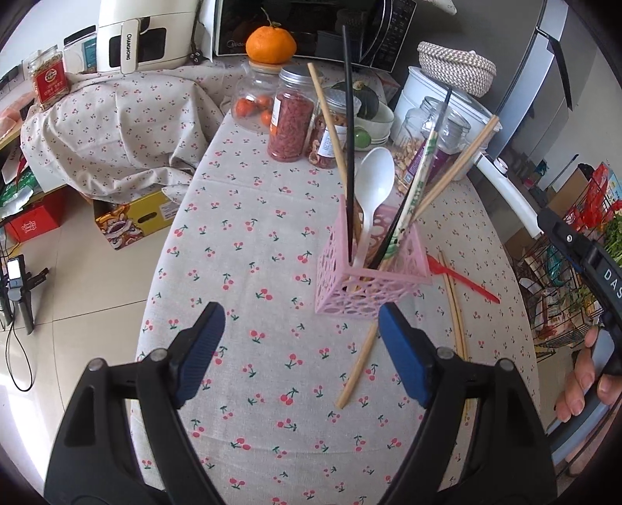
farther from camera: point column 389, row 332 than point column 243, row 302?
no
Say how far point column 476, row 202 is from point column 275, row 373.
roughly 52.9 centimeters
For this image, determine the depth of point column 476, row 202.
roughly 43.0 centimeters
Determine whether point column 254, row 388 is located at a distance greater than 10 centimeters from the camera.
yes
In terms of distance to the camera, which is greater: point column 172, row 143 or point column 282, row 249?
point column 172, row 143
